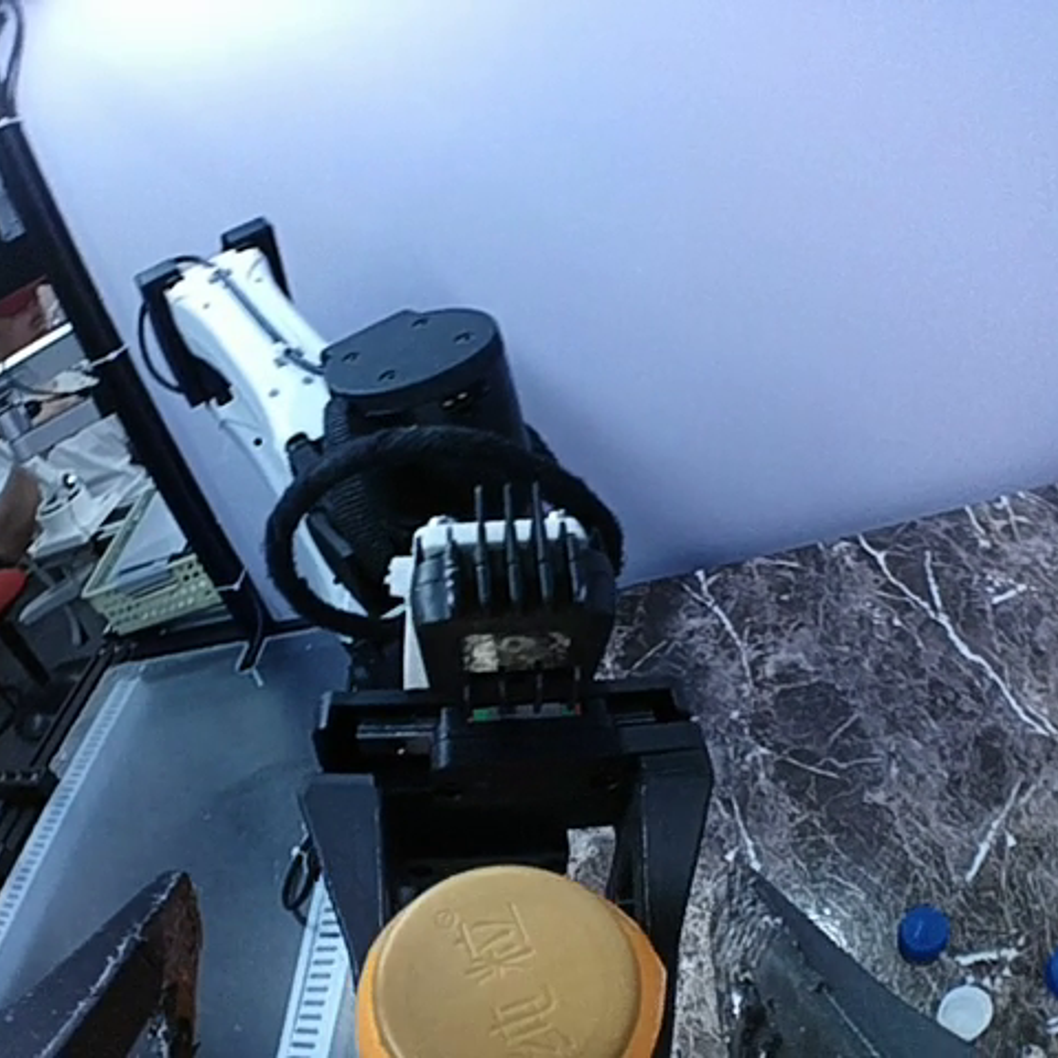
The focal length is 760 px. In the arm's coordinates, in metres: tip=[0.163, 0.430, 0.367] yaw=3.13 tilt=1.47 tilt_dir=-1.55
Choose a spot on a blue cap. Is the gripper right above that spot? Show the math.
Blue cap: at (922, 935)
Going straight down, the gripper lands at: (473, 939)
Offset right in the picture ≈ 0.170 m
Offset up in the picture ≈ 0.112 m
Picture right, in the arm's axes = (cos(yaw), sin(yaw)) = (cos(3.13), sin(3.13)) = (-1.000, 0.012)
Picture up, in the arm's axes = (-sin(yaw), cos(yaw)) = (-0.012, -1.000)
Move = offset right · picture right + offset up · picture up = 0.170 · (-1.000, 0.012) + 0.112 · (-0.012, -1.000) = (-0.171, -0.110) m
Target = tip + move = (0.163, 0.430) + (-0.171, -0.110) = (-0.008, 0.320) m
Length of the move = √((-0.171)² + (-0.110)²) = 0.203 m
Lined up (within 0.02 m)? 0.203 ≥ 0.02, so no
